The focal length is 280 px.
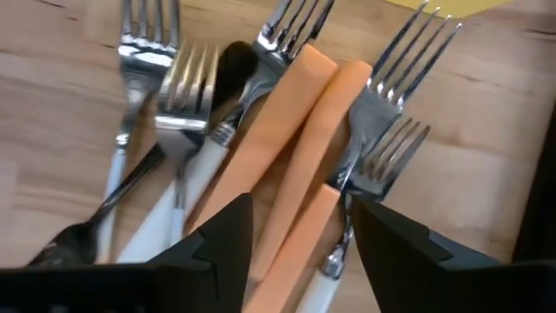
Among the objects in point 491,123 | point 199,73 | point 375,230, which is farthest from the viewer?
point 491,123

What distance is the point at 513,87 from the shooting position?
0.143 metres

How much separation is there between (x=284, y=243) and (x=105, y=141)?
0.099 metres

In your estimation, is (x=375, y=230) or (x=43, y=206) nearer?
(x=375, y=230)

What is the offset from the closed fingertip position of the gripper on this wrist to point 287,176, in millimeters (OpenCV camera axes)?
(-8, -9, 21)

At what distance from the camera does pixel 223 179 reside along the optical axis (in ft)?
0.425

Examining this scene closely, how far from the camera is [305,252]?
13.5 centimetres

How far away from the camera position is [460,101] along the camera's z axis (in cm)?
14.2

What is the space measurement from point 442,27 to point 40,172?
20.8 centimetres

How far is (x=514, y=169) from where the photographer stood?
14.7 centimetres

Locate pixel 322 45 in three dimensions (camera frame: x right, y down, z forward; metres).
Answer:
(0.019, -0.053, 0.135)

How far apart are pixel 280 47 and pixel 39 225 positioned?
146mm

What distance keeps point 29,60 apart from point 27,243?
3.46 inches

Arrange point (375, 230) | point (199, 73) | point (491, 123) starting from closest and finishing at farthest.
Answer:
point (375, 230) < point (199, 73) < point (491, 123)

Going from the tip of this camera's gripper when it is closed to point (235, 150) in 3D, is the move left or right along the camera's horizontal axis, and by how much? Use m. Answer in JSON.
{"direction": "left", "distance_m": 0.034}

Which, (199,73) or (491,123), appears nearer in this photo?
(199,73)

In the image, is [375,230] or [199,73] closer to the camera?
[375,230]

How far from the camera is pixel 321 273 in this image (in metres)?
0.145

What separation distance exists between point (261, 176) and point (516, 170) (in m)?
0.135

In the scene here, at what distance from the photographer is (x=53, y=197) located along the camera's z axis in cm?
13.5

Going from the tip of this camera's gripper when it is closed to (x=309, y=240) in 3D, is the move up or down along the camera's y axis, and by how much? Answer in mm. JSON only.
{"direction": "down", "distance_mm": 22}

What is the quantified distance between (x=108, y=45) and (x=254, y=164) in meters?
0.088

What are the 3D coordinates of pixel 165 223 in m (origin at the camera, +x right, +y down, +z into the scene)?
(-0.055, 0.032, 0.130)

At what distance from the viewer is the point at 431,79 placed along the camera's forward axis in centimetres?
14.0

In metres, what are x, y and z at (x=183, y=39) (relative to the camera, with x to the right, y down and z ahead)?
(-0.047, -0.055, 0.132)

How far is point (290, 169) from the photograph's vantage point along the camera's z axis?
0.130m

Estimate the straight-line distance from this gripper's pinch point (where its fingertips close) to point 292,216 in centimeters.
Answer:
2.4
